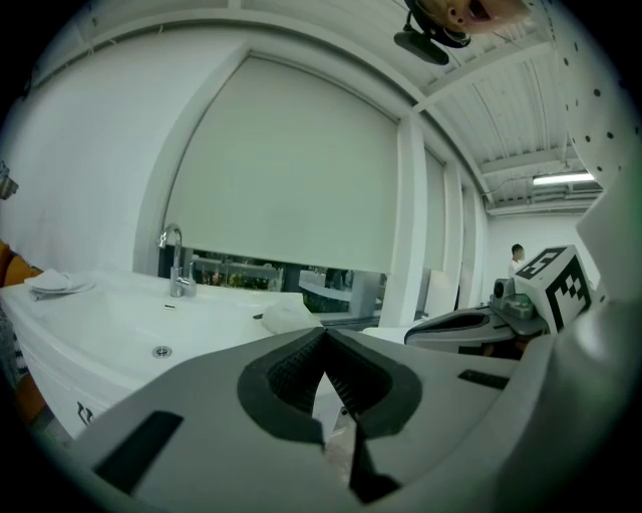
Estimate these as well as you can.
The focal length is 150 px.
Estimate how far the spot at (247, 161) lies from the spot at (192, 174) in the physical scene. 30.0 centimeters
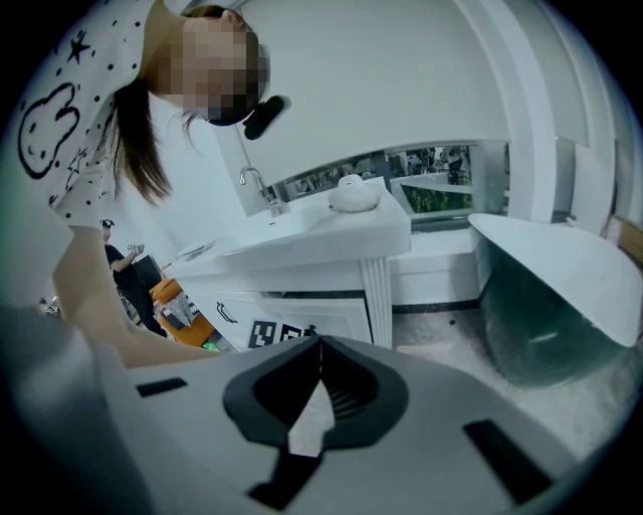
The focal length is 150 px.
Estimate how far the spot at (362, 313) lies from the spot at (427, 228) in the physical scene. 83.5 centimeters
